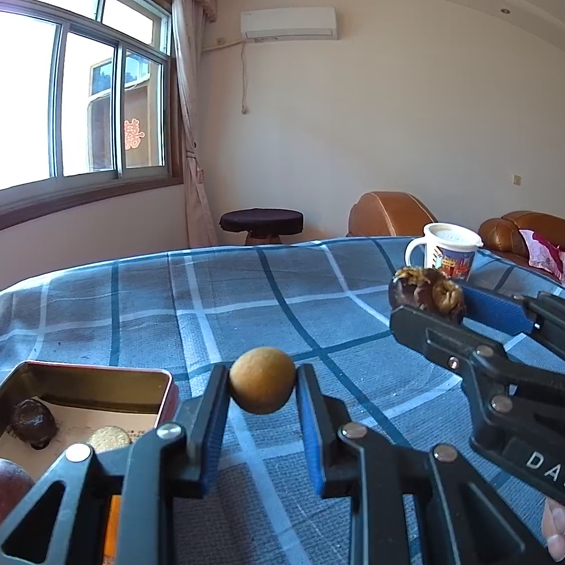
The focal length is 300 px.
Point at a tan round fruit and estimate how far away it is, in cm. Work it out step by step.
Pixel: (264, 374)
Opposite edges: (262, 347), (262, 414)
Size in the image = 414 - 347 = 67 px
Actual size ≈ 2.6 cm
Distance from the camera = focal length · actual size / size in the image = 300 · 2.6 / 67 = 11.6 cm
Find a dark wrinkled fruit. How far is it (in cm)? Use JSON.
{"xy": [426, 289], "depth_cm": 12.6}
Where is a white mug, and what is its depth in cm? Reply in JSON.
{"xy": [451, 246], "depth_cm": 37.8}
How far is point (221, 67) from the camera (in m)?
2.070
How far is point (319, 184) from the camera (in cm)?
234.8
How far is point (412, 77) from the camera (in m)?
1.786
